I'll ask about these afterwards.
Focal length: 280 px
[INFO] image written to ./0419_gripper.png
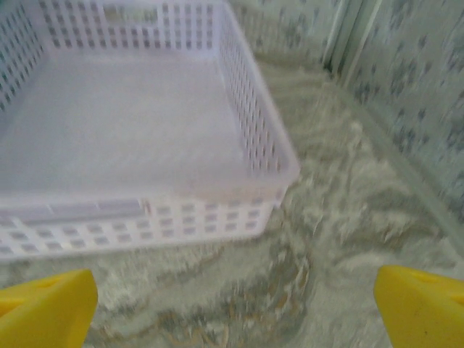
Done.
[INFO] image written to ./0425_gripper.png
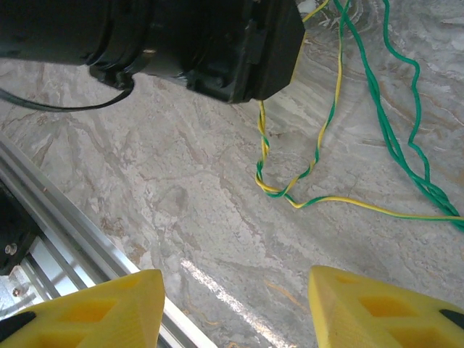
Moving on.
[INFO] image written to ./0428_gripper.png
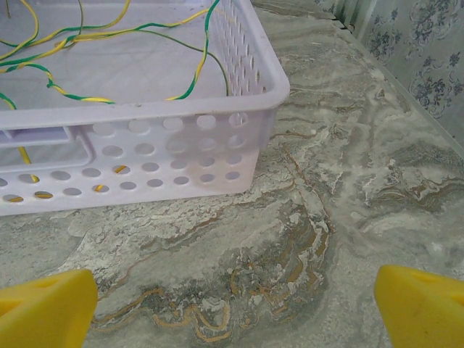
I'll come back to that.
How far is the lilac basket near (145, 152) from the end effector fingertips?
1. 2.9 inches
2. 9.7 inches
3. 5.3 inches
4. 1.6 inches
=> 1
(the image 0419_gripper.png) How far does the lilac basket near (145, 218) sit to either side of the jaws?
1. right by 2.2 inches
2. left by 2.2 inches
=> 2
